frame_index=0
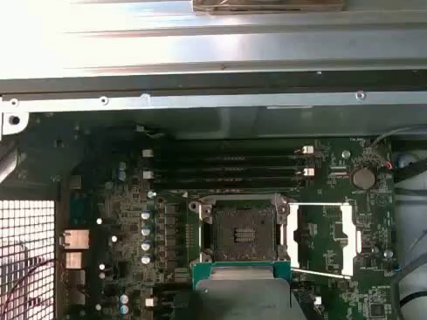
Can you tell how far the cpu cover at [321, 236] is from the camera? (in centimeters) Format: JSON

{"answer_cm": 32.1}

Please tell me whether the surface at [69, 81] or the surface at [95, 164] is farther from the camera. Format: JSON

{"answer": "surface at [95, 164]"}

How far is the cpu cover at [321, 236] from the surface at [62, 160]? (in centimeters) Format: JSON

{"answer_cm": 23.5}

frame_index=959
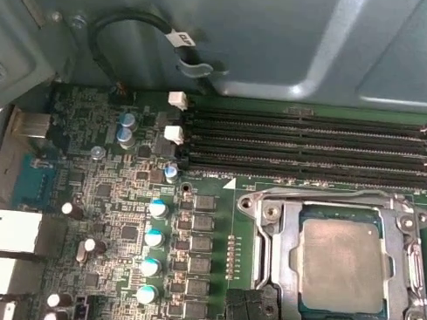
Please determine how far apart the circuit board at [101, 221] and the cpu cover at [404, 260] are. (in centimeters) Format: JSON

{"answer_cm": 15.2}

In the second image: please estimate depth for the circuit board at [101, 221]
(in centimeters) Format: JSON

{"answer_cm": 17.6}

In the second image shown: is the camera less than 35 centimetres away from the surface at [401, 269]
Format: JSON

{"answer": true}

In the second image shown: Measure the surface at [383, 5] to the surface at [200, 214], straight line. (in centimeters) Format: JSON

{"answer_cm": 12.1}

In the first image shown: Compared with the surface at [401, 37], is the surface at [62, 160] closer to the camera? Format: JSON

{"answer": true}

